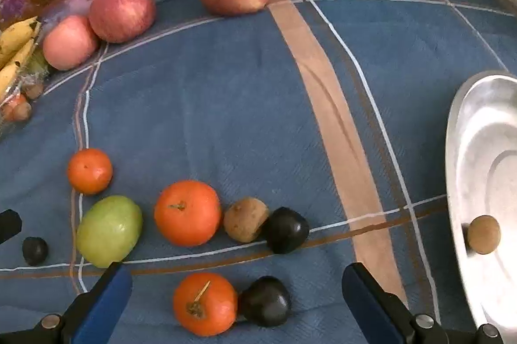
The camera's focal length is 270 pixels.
<question>So which one is bigger in real life, the green fruit near [108, 232] or the brown fruit near [244, 218]?</question>
<answer>green fruit</answer>
<question>Imagine someone sliding the green fruit near [108, 232] over to the brown fruit near [244, 218]. Right or left, in the image?</question>
<answer>right</answer>
